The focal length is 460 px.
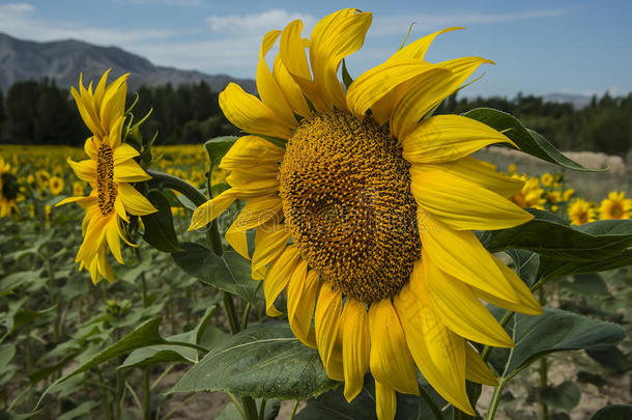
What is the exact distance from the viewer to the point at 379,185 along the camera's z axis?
0.57 meters

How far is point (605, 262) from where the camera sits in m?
0.62

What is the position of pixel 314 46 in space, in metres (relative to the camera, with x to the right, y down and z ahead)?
(0.00, -0.21, 0.58)

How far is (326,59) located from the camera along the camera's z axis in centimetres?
58

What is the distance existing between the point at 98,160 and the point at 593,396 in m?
2.83

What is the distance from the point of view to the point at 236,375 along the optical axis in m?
0.63

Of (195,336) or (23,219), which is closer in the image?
(195,336)

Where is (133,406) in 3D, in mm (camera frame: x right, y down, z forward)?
(-1057, 1132, 2645)

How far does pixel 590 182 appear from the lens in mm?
7176

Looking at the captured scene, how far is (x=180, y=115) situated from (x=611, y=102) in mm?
24123

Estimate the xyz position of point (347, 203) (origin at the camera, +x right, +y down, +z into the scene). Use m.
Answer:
(0.04, -0.01, 0.61)

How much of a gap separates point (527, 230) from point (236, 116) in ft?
1.39

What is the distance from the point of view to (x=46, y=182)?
16.6 ft

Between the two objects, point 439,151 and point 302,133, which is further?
point 302,133

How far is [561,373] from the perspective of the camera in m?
2.78

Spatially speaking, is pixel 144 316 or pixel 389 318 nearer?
pixel 389 318

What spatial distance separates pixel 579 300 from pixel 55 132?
2182 centimetres

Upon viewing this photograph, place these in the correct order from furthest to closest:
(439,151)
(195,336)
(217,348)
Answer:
(195,336), (217,348), (439,151)

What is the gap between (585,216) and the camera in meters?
3.02

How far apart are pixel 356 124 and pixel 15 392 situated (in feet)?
10.1

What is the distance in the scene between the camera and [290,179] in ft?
2.12

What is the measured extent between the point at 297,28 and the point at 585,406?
9.01 feet

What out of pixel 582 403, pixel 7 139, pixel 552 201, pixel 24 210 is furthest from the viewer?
pixel 7 139
